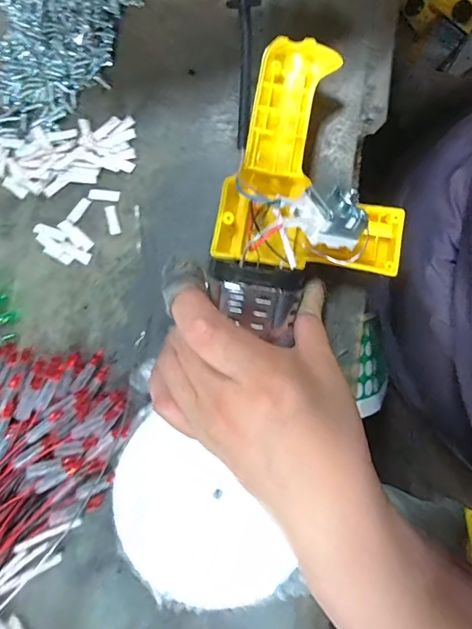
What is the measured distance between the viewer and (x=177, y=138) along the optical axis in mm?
288

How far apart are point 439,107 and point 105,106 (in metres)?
0.330

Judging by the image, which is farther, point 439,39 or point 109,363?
point 439,39

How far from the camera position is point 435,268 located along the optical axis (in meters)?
0.287

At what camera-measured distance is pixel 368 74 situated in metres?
0.258

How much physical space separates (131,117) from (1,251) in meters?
0.130

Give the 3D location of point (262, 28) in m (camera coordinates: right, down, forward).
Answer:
(0.018, -0.223, 0.270)

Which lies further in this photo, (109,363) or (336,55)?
(109,363)

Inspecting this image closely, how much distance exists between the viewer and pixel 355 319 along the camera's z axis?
281mm

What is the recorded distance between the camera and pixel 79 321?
308 millimetres

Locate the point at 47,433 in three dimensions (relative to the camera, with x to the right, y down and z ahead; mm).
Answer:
(-109, 61, 295)

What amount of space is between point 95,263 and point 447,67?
103.5cm

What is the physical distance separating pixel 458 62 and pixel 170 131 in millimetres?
961

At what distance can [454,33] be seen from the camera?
783mm

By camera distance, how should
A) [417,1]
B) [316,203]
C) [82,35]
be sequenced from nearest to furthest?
[316,203], [82,35], [417,1]

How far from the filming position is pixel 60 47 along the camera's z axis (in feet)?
0.938

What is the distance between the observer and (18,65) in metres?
0.296

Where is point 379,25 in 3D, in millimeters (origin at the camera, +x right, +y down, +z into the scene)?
(108, -221, 253)

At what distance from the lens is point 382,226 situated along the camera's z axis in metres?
0.257

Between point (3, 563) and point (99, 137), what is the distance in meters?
0.274

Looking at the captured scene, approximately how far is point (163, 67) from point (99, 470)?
0.915ft

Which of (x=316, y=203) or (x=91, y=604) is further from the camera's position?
(x=91, y=604)

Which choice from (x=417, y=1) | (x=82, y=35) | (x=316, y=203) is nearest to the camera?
(x=316, y=203)
